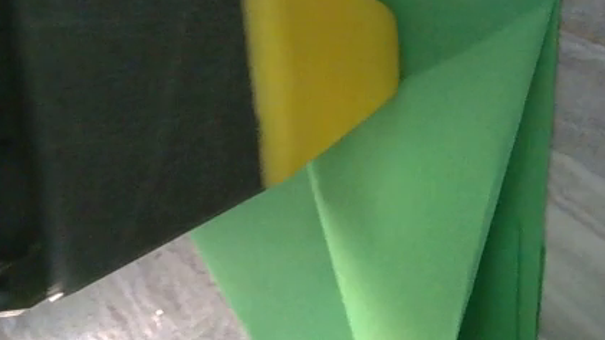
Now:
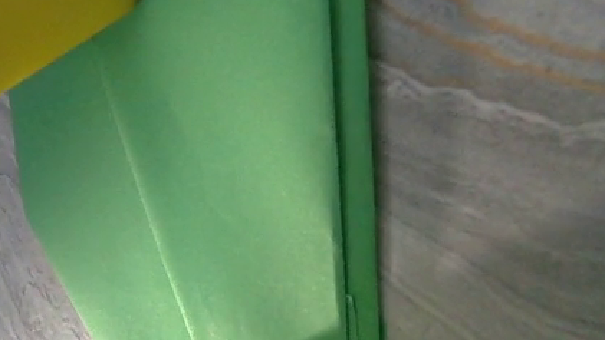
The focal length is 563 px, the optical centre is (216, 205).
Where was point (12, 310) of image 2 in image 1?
[135, 274]
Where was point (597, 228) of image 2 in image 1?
out of view
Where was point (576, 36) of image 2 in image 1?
out of view
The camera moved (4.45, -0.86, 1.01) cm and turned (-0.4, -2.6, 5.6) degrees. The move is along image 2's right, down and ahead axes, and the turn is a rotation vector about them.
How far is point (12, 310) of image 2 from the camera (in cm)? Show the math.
In image 1: (135, 274)
Lens distortion: small
Without the rotation = (135, 274) rotated by (0.4, 2.6, -5.6) degrees = (168, 276)
Disparity in x = 168 - 12 = 156 px
Pixels from centre = 168 - 216 = -48 px
Depth = (focal length * move right - pixels from centre * move ahead) / disparity = (563 * 4.45 - (-48) * 1.01) / 156 = (2505.35 - (-48.48)) / 156 = 2553.83 / 156 = 16.4 cm
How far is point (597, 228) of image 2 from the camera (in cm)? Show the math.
In image 1: out of view, so can't triangulate
Depth: about 5.1 cm
